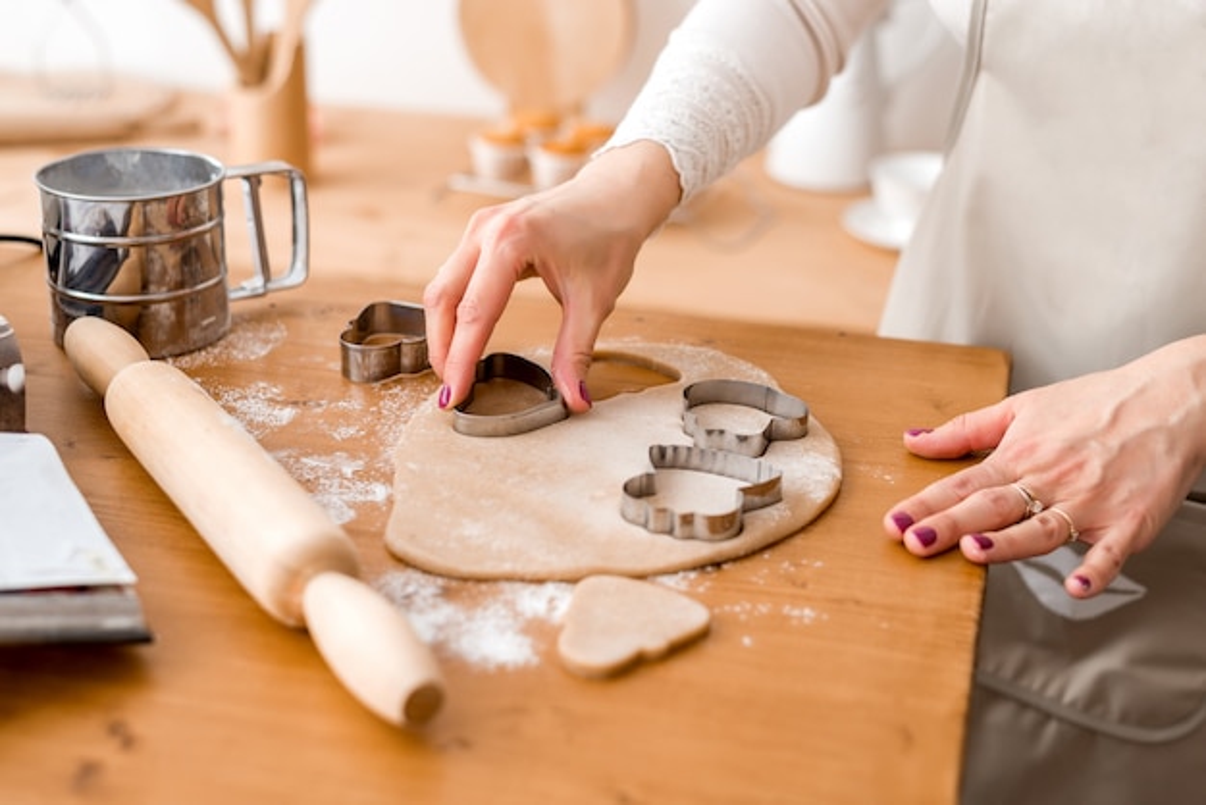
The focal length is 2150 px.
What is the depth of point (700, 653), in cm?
103.7
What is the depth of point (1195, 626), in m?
1.404
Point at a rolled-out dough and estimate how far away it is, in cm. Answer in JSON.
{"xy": [582, 486], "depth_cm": 116.2}
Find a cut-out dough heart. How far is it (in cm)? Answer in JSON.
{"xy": [625, 624], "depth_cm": 104.0}
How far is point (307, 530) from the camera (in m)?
1.037
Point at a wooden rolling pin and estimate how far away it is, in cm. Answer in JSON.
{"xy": [257, 522], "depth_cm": 104.9}
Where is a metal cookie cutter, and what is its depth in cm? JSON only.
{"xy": [696, 520], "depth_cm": 111.2}
